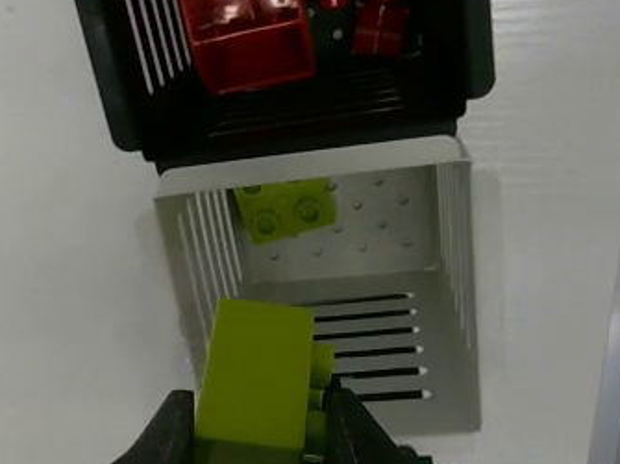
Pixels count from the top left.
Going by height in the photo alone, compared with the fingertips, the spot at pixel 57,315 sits higher.
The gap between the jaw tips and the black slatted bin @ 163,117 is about 7.6 centimetres.
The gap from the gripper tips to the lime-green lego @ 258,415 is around 1.5 centimetres.
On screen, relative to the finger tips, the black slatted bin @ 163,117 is higher.
